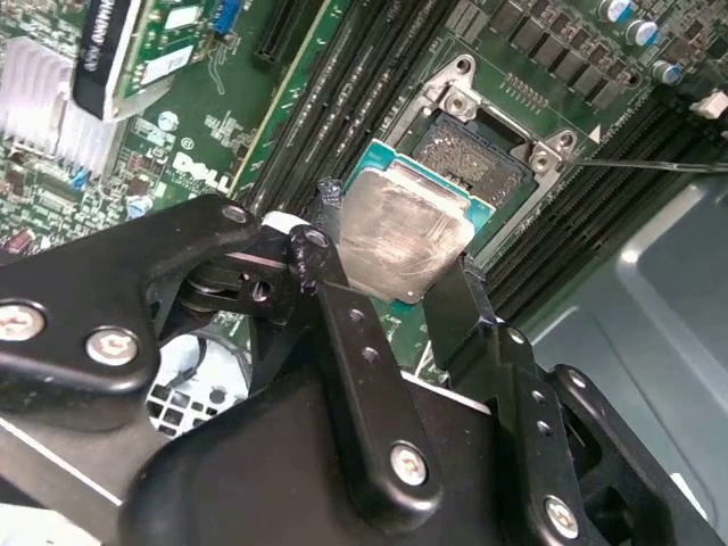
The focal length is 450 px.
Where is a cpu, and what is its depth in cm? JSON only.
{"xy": [404, 233], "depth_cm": 14.3}
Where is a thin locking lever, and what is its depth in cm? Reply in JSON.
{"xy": [648, 165], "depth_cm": 15.4}
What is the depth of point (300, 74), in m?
0.16
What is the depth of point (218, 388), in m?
0.30
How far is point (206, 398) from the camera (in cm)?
29.9
